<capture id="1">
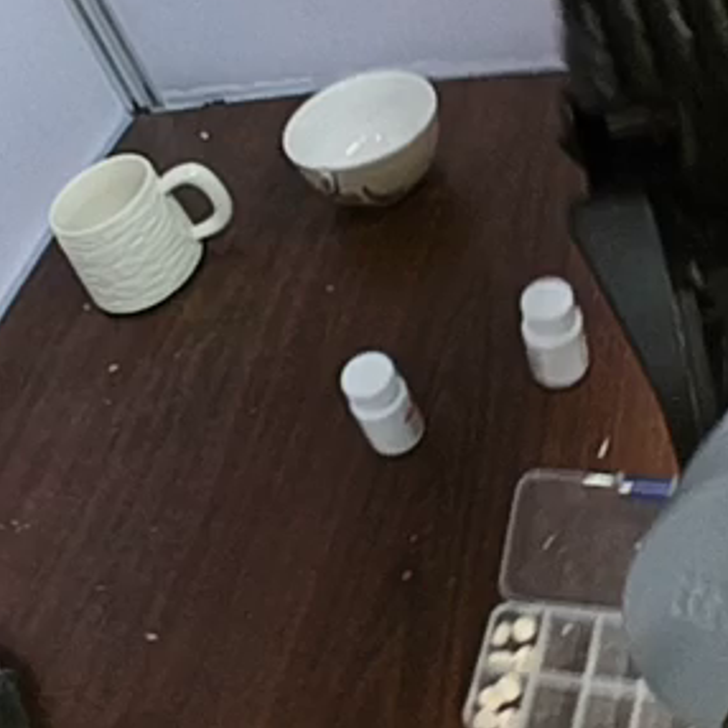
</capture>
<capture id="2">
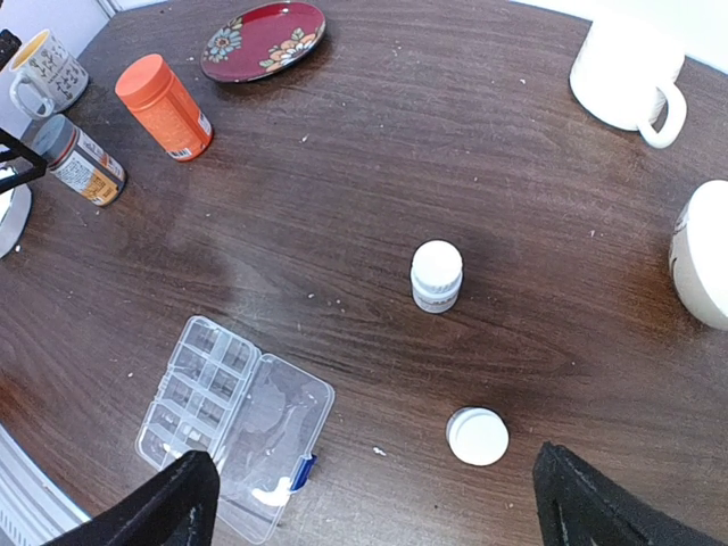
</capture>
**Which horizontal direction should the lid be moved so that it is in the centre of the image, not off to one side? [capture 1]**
left

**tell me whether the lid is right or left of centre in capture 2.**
left

